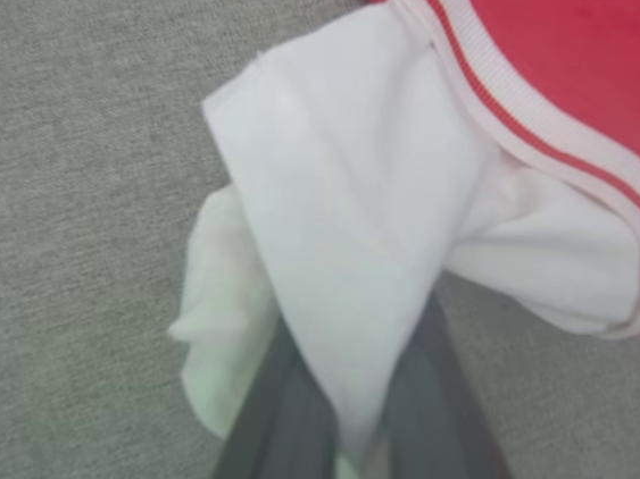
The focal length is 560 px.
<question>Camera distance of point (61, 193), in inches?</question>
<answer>Estimated at 6.1 in.</answer>
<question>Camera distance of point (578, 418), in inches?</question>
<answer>Estimated at 6.4 in.</answer>
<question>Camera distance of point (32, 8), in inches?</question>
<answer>Estimated at 6.4 in.</answer>
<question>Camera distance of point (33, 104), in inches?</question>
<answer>Estimated at 6.2 in.</answer>
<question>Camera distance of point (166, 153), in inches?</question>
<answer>Estimated at 6.2 in.</answer>
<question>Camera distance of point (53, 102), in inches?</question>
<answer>Estimated at 6.2 in.</answer>
